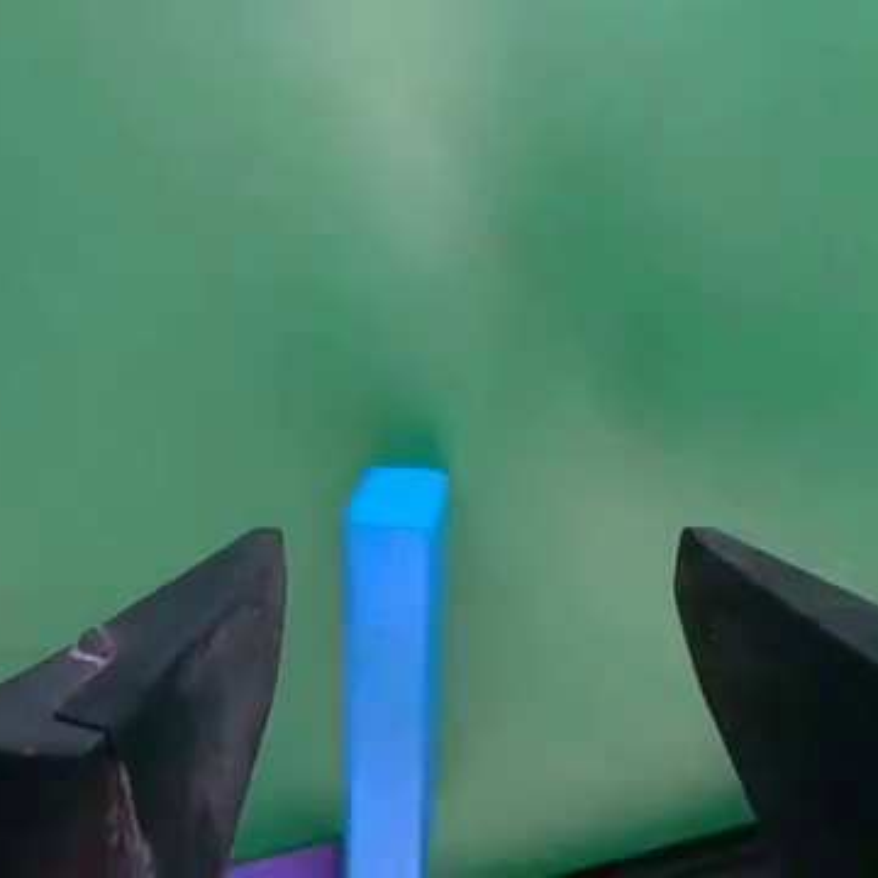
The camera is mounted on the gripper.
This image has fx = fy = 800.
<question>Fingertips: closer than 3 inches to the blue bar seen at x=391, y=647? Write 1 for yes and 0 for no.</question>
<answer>1</answer>
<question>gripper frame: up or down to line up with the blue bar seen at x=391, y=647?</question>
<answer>down</answer>
